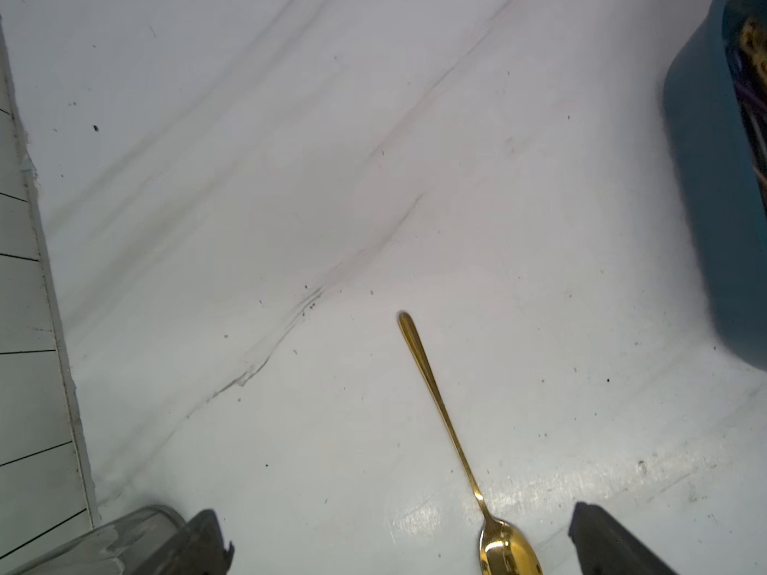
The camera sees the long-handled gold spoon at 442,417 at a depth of 27 cm.
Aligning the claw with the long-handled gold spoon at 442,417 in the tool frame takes 4 cm to the right and 10 cm down.
